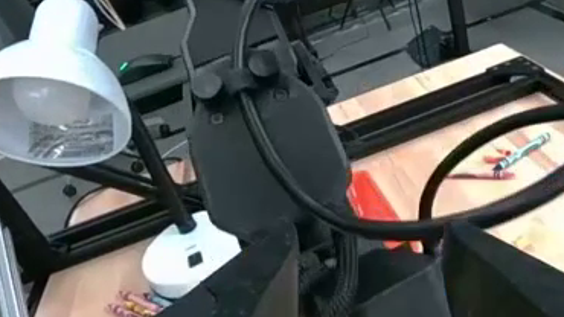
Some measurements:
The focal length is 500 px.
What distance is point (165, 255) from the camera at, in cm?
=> 59.3
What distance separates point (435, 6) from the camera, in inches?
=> 130.5
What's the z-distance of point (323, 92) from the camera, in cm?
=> 26.8
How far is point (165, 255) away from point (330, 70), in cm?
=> 258.4
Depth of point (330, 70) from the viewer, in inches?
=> 120.2
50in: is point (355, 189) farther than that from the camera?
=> No
